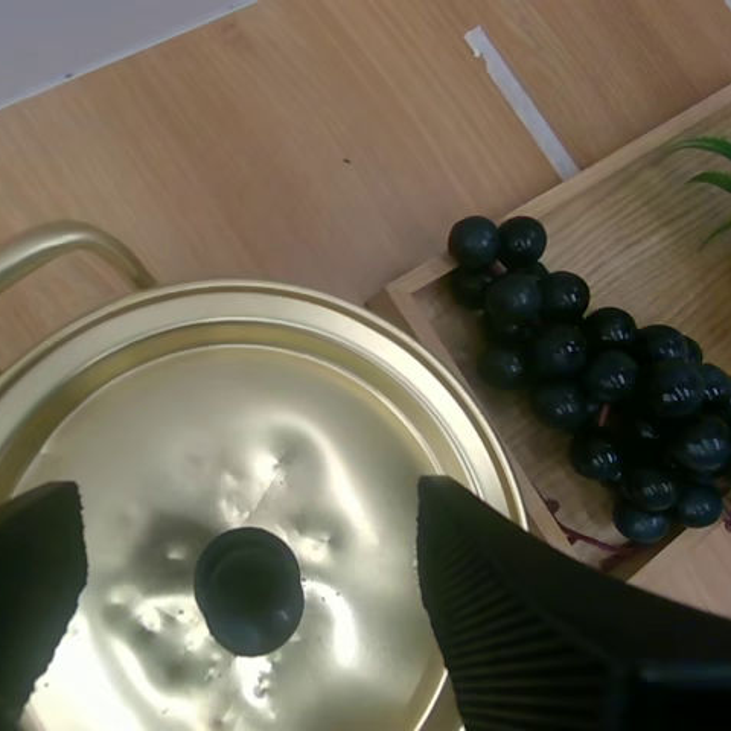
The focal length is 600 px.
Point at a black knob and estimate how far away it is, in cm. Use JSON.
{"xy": [248, 588], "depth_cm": 13.6}
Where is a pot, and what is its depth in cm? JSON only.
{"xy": [413, 434], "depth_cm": 18.4}
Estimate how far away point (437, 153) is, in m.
0.283
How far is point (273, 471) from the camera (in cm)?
16.8
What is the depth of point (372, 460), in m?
0.177
